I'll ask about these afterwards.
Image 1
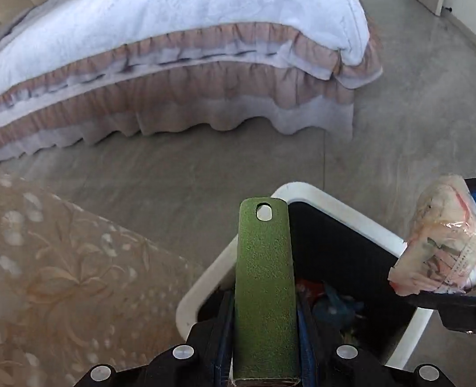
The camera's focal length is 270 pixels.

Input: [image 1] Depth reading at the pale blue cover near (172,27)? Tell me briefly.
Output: Estimated at 497 mm.
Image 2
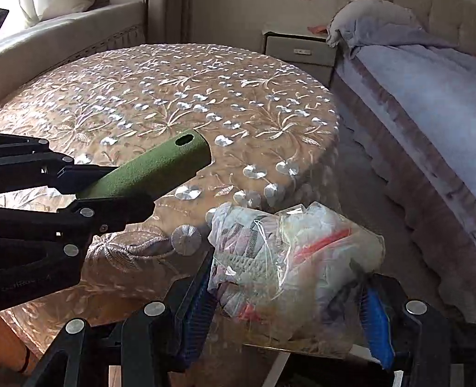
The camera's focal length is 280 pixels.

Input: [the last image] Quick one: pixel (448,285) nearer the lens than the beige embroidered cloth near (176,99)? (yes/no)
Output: No.
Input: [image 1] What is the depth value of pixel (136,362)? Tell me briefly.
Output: Estimated at 279 mm.
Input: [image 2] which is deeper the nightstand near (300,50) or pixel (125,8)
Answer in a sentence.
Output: The nightstand near (300,50) is more distant.
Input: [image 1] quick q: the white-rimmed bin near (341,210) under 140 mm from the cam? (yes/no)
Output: No.
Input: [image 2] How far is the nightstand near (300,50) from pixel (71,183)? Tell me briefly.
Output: 1684 mm or so.
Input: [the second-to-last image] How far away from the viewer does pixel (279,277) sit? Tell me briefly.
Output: Roughly 102 mm from the viewpoint.
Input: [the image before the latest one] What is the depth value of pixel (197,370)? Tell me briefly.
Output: Approximately 66 mm.
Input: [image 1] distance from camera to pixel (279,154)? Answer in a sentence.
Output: I'd estimate 706 mm.
